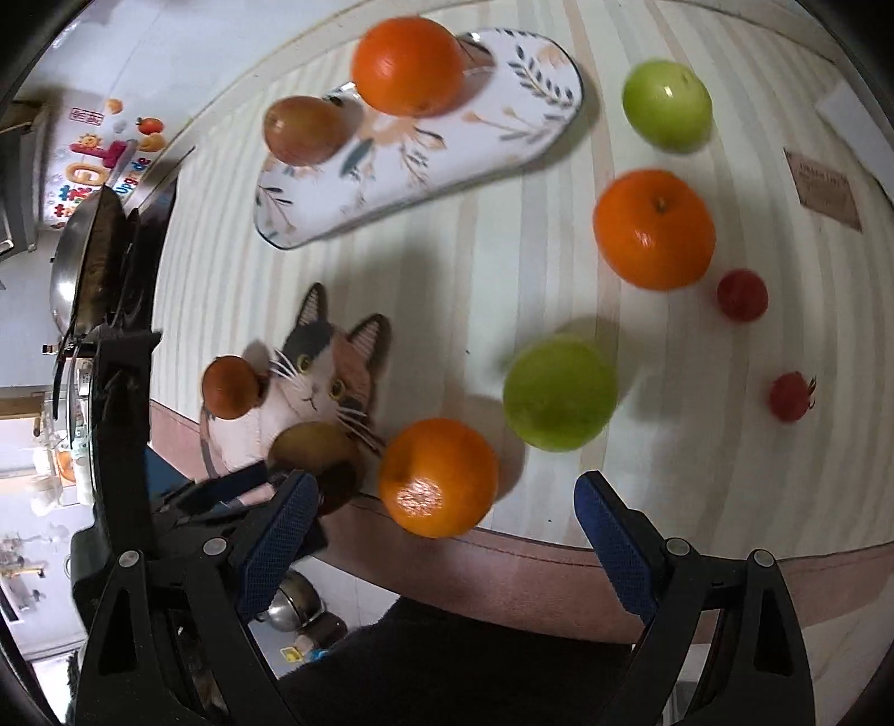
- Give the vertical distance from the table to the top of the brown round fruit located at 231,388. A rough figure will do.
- Approximately 5 centimetres.
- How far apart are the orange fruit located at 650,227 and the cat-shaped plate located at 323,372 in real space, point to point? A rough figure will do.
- Approximately 23 centimetres.
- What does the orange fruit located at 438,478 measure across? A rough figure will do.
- Approximately 6 centimetres.
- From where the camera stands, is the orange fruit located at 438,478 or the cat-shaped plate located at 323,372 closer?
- The orange fruit.
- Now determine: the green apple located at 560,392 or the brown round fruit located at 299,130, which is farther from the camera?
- The brown round fruit.
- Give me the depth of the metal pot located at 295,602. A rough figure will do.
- Approximately 131 centimetres.
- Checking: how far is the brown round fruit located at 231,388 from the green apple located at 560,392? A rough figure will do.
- Approximately 25 centimetres.
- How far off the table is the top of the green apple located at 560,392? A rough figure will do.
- Approximately 5 centimetres.
